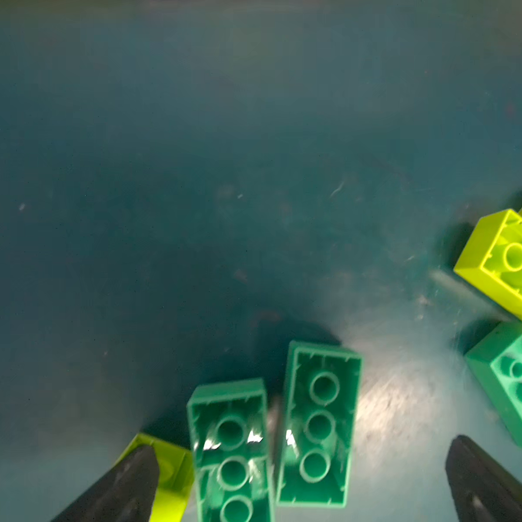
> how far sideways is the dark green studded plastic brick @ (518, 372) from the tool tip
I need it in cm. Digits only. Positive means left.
-11.0
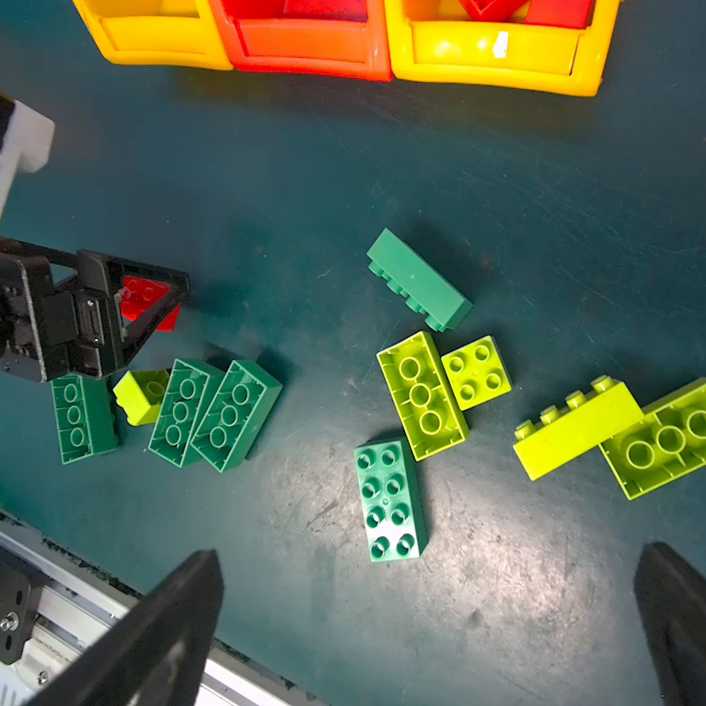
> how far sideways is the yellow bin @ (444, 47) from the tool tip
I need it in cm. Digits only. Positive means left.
-1.3
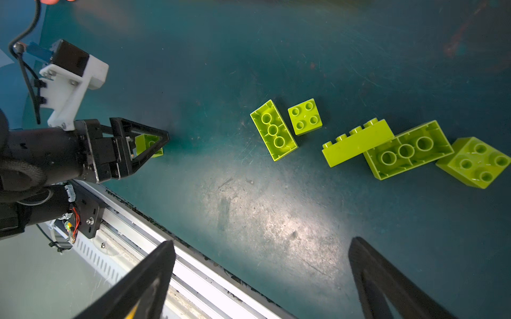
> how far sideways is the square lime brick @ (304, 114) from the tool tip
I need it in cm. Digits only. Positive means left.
-5.3
